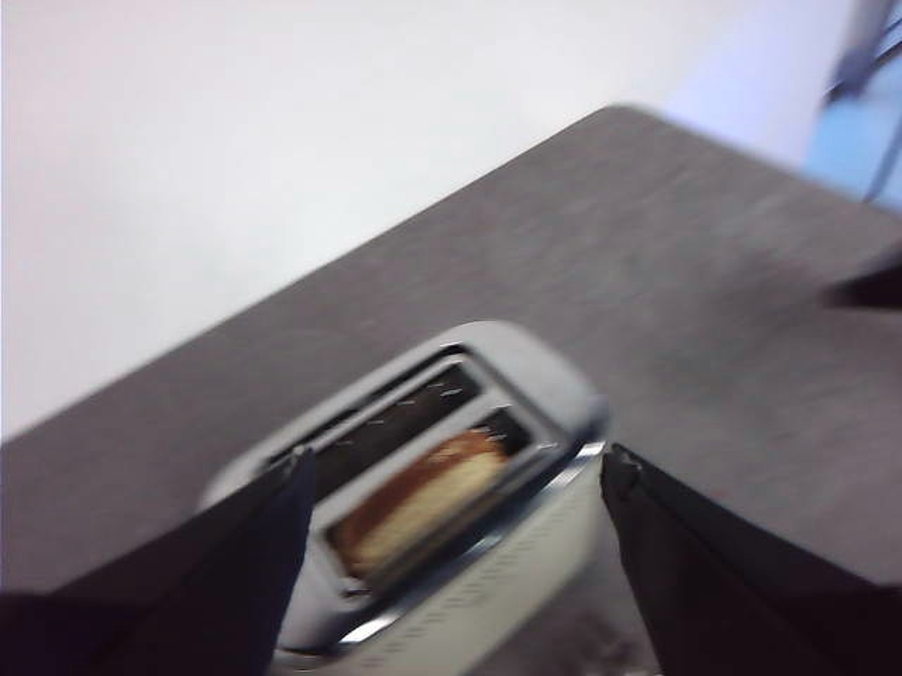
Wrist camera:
Input: Give me the in-plane correction for aiming the gripper at the bread at x=424, y=499. (in inches) A rough figure will do. Just the number. Positive means left and down.
Output: (1, 6)
Input: Does the toaster at x=564, y=424 lie left or right of the jaws?
Output: right
Input: The toaster at x=564, y=424: still ahead of the fingertips after they advance 5in in the direction they face?
Output: Yep.
Input: Along the approach axis only, how far from the fingertips to the bread at x=424, y=499 in inches? A rough figure will do. Just the number.
Output: 9
